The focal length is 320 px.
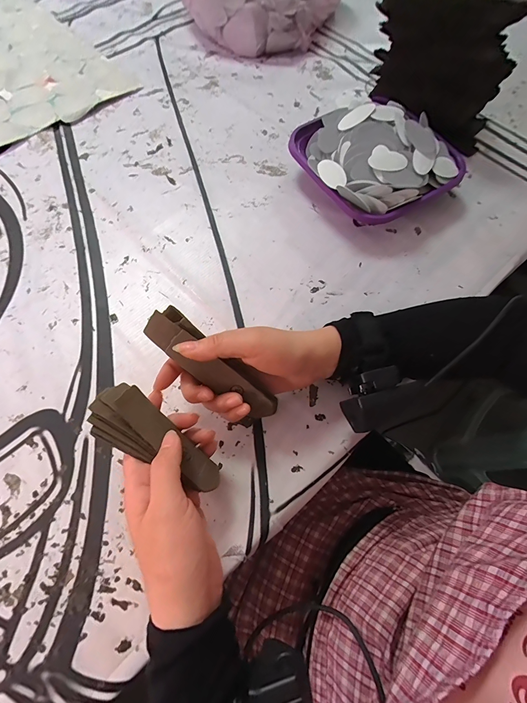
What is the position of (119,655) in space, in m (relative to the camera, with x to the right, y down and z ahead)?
(-0.107, 0.227, 0.239)

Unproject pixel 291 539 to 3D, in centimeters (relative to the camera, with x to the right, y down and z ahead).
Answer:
(3.3, 21.9, 37.5)

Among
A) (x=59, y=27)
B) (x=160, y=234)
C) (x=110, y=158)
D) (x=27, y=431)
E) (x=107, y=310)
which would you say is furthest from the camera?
(x=59, y=27)

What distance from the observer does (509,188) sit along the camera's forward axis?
18.09 inches

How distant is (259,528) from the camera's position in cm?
27.5

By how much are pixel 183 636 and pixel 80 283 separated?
0.343 m

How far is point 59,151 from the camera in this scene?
17.38 inches

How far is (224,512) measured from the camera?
280mm

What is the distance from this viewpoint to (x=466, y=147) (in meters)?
0.499

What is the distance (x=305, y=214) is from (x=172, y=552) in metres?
0.392

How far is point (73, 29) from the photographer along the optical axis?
0.565 metres

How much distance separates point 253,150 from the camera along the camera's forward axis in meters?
0.459

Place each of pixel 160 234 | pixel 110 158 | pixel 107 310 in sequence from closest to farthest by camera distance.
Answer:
pixel 107 310, pixel 160 234, pixel 110 158

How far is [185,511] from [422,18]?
1.657 feet

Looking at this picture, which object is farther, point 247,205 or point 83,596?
point 247,205

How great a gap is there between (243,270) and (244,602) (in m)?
0.376

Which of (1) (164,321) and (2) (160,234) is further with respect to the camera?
(2) (160,234)

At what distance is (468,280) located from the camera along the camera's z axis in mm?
394

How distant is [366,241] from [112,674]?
480 millimetres

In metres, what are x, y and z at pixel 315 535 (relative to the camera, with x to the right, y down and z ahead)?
(0.061, 0.216, 0.376)

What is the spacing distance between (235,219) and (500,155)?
413mm

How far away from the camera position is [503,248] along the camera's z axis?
0.419m

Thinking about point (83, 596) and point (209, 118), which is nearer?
point (83, 596)
